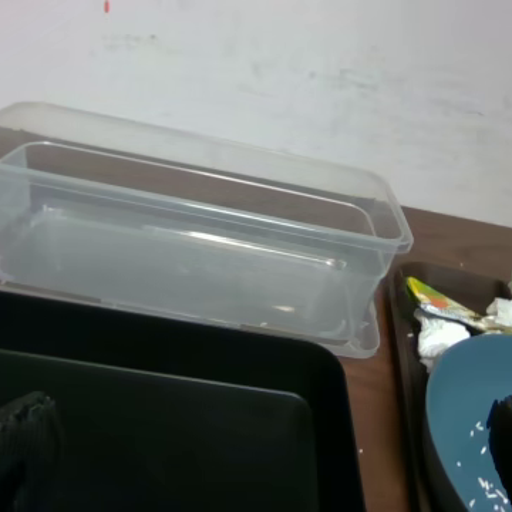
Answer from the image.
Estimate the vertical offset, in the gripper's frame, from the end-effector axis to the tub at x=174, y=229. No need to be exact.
5 cm down
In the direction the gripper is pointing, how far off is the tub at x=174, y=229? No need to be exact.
~22 cm
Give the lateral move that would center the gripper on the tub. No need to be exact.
7 cm left
